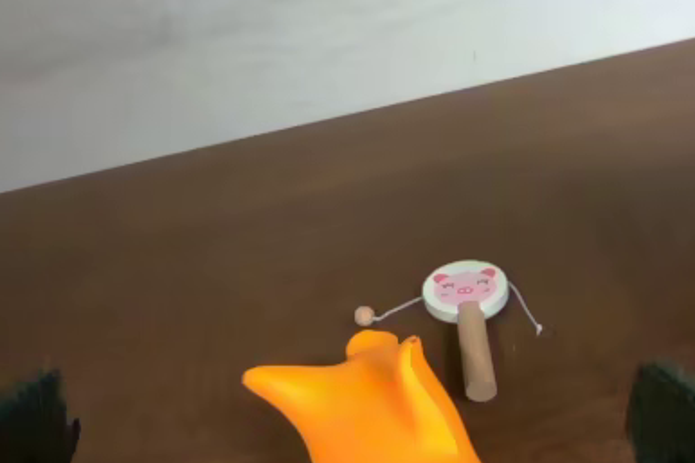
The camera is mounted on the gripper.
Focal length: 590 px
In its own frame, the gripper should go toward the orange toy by 0.2 in to the right and 4.0 in down.
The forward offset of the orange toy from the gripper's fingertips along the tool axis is 3.7 in.
